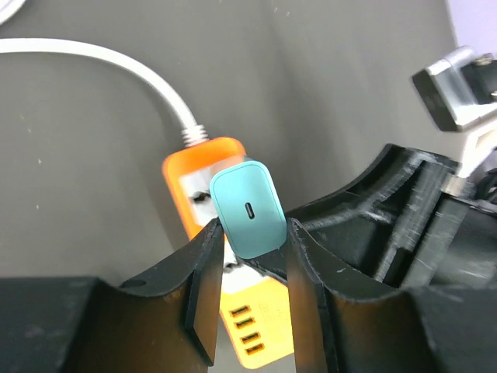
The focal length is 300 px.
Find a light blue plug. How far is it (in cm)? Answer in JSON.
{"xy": [244, 196], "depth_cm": 13.4}
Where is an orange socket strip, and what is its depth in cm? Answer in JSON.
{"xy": [254, 311], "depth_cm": 19.9}
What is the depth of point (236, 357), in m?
0.237
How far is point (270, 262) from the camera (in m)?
0.175
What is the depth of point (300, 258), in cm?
9.4
